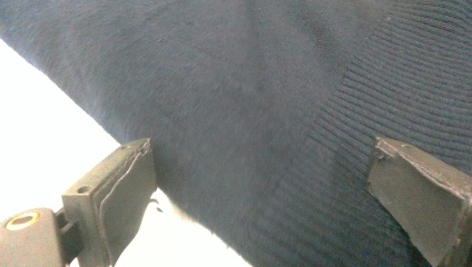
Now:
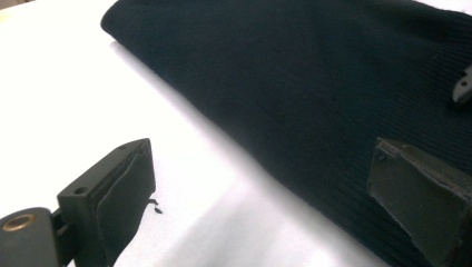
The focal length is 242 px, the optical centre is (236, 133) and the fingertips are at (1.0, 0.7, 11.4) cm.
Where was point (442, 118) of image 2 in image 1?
[404, 94]
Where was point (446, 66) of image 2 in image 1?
[402, 27]
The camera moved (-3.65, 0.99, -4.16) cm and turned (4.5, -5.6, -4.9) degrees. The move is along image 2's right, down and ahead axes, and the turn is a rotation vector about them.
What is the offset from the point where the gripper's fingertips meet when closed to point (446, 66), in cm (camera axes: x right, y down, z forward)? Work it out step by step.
Same point in image 1: (402, 27)
Lens distortion: small
Without the rotation = (402, 27) rotated by (-4.5, 5.6, 4.9) degrees = (442, 58)
Disparity in y = 58 − 66 = -8 px, too small to triangulate
Depth ≈ 19.1 cm
Right of the camera ≈ 16.8 cm
Down from the camera ≈ -5.4 cm
Offset = (right, down, depth) − fingertips = (16.8, -5.4, 19.1) − (1.0, 0.7, 11.4) = (15.8, -6.1, 7.7) cm
If I closed now, would that point be between the fingertips? no
